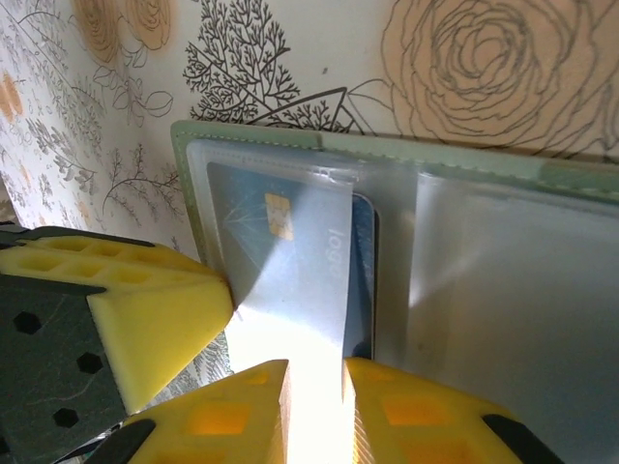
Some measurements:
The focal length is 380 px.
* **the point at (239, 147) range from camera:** 9.8 cm
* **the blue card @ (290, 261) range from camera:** 9.7 cm
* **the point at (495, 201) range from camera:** 6.2 cm
